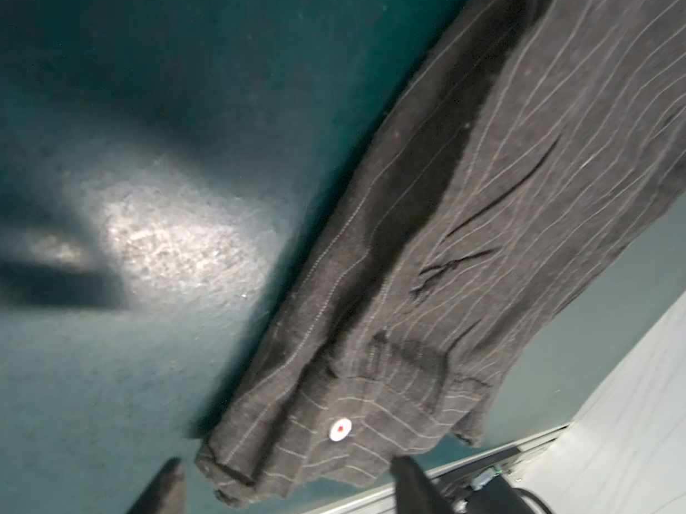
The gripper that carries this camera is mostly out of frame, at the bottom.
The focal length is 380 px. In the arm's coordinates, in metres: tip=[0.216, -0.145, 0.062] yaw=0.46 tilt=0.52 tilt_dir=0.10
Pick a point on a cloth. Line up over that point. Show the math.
Cloth: pixel (611, 62)
Going straight down, the gripper lands at: (212, 339)
Gap right in the picture ≈ 0.147 m
Gap up in the picture ≈ 0.076 m
Picture right, in the arm's axes = (cos(yaw), sin(yaw)) = (cos(0.46), sin(0.46)) = (0.896, 0.444)
Picture up, in the arm's axes = (-sin(yaw), cos(yaw)) = (-0.444, 0.896)
Move = gap right × picture right + gap up × picture up = 0.147 × (0.896, 0.444) + 0.076 × (-0.444, 0.896) = (0.098, 0.133) m
New position = tip + move = (0.216, -0.145) + (0.098, 0.133) = (0.314, -0.012) m
Length of the move = √(0.098² + 0.133²) = 0.165 m
Lined up already (within 0.02 m)? 0.165 ≥ 0.02, so no
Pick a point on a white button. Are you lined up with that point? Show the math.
White button: pixel (340, 429)
Going straight down, the gripper lands at: (212, 339)
Gap right in the picture ≈ 0.043 m
Gap up in the picture ≈ -0.050 m
Picture right, in the arm's axes = (cos(yaw), sin(yaw)) = (cos(0.46), sin(0.46)) = (0.896, 0.444)
Picture up, in the arm's axes = (-sin(yaw), cos(yaw)) = (-0.444, 0.896)
Move = gap right × picture right + gap up × picture up = 0.043 × (0.896, 0.444) + (-0.050) × (-0.444, 0.896) = (0.061, -0.026) m
New position = tip + move = (0.216, -0.145) + (0.061, -0.026) = (0.277, -0.171) m
Length of the move = √(0.061² + (-0.026)²) = 0.066 m
Lined up (within 0.02 m)? 0.066 ≥ 0.02, so no
